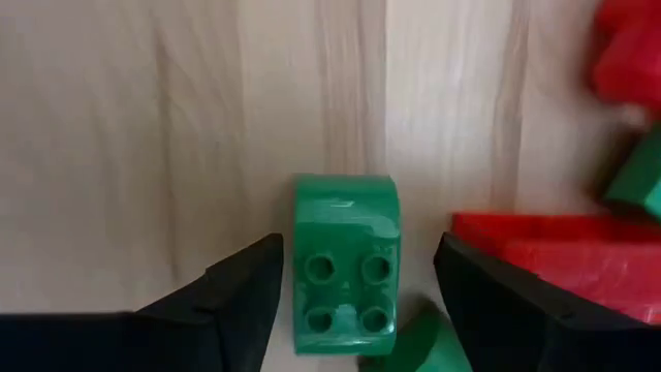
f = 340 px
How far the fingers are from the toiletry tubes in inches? Not in this picture.
